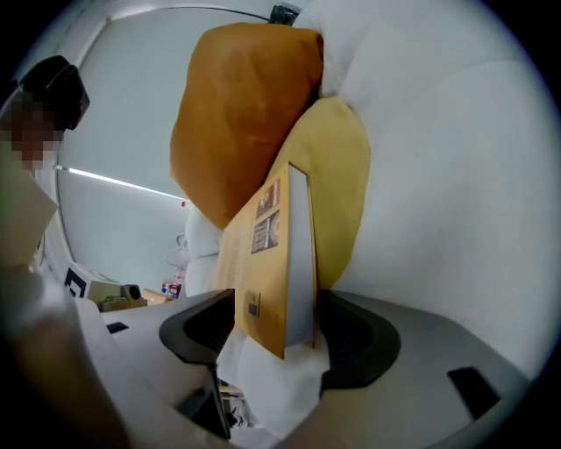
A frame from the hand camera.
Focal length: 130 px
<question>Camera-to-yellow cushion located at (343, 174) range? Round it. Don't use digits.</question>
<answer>nine centimetres</answer>
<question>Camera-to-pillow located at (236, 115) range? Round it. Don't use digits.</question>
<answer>eighteen centimetres</answer>
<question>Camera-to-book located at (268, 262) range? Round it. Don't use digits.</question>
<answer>eleven centimetres</answer>
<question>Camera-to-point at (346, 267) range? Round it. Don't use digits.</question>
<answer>eight centimetres</answer>
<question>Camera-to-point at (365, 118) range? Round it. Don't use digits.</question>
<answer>seven centimetres</answer>
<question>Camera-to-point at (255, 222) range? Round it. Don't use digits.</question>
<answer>thirteen centimetres</answer>
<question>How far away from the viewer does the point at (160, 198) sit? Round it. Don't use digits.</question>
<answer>eighty-four centimetres</answer>
